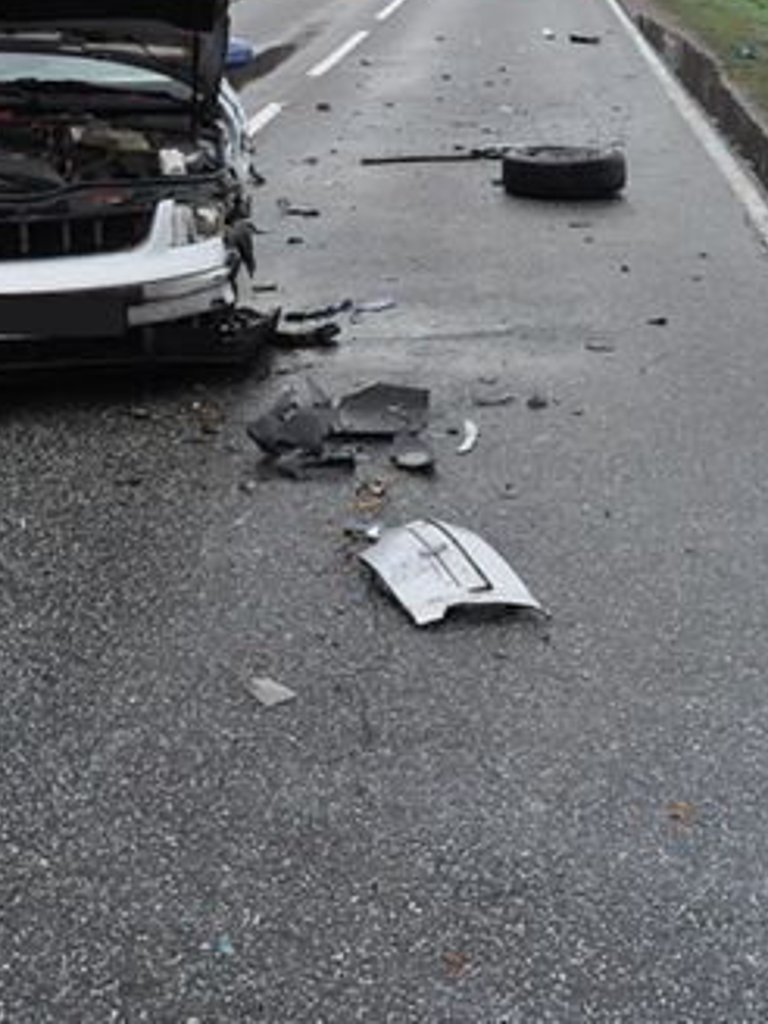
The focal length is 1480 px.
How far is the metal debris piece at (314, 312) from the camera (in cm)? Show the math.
Edge pixels: (283, 319), (354, 305)
Real size: about 33.4 cm
Size in the image = sqrt((354 - 283)^2 + (319 - 305)^2) = 72 px
Distance = focal length * real size / size in the image = 1480 * 33.4 / 72 = 686.6 cm
